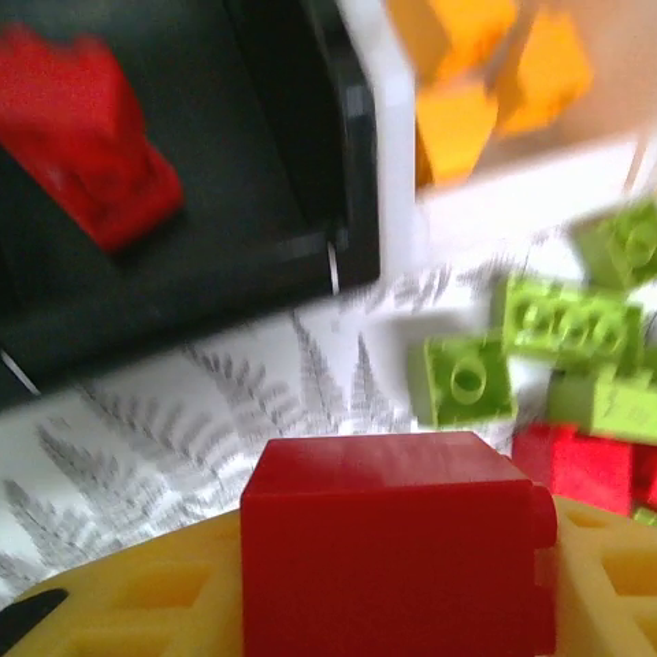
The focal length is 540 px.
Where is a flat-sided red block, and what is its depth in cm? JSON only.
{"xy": [390, 546], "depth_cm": 6.3}
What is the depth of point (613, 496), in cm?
18.7
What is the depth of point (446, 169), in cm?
18.3
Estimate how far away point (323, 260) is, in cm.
16.6
